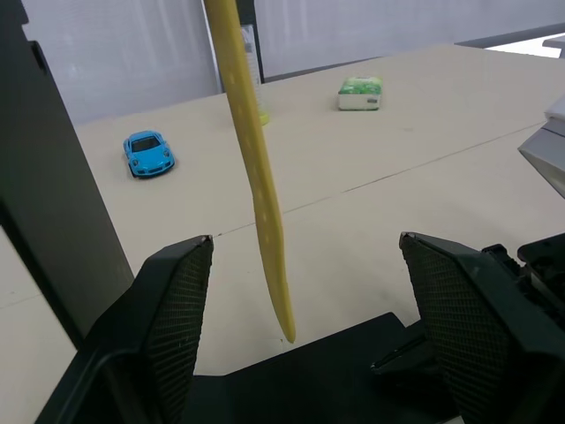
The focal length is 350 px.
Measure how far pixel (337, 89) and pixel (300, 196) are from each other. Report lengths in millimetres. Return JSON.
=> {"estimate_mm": 313}
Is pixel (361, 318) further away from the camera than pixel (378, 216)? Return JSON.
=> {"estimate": false}
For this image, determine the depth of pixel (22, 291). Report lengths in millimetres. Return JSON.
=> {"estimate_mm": 238}
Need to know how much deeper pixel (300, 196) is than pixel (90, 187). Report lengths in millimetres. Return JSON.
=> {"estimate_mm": 213}
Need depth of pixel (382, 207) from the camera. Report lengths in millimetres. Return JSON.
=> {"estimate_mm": 267}
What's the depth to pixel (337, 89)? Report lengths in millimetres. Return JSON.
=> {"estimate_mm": 541}
